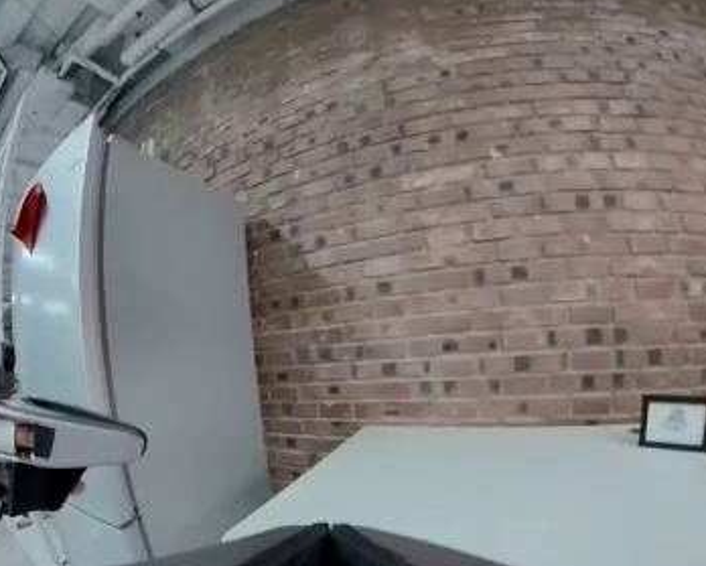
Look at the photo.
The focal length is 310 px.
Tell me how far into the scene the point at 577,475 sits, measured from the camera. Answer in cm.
39.9cm.
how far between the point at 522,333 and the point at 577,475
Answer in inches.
15.7in.
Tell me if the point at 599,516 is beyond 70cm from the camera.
No.
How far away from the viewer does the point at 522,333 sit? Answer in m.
0.745m.
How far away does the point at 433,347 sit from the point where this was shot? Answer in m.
0.815m.
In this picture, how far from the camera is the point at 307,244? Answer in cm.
99.0cm.
